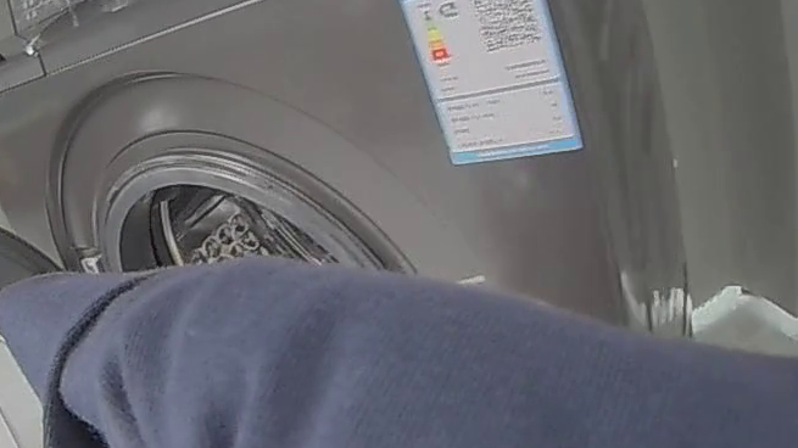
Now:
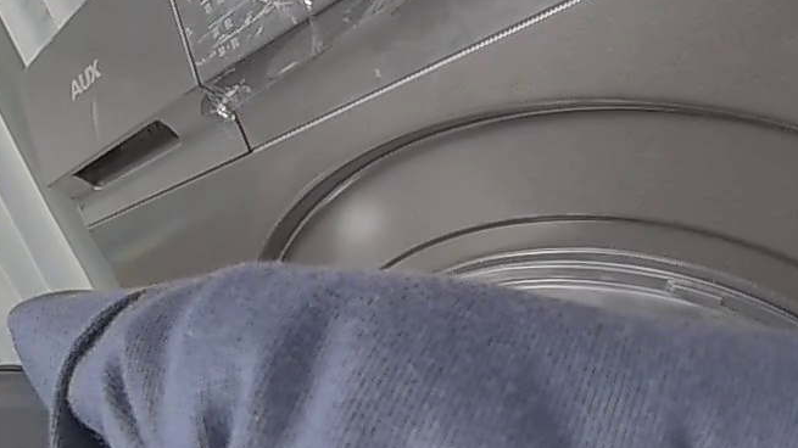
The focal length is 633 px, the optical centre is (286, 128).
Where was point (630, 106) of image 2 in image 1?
[220, 80]
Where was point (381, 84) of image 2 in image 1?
[109, 49]
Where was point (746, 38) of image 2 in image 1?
[265, 56]
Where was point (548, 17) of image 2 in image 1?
[180, 29]
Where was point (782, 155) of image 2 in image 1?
[291, 116]
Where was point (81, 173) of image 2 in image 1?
out of view
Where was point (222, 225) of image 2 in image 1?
[34, 117]
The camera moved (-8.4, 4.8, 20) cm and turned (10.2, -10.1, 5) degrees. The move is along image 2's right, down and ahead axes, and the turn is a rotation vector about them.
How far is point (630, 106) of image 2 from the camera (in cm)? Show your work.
Same point in image 1: (220, 80)
Lens distortion: too large to triangulate
Depth by eye ≈ 19.3 cm
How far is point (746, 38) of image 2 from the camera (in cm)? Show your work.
Same point in image 1: (265, 56)
Lens distortion: too large to triangulate
Depth by eye ≈ 16.0 cm
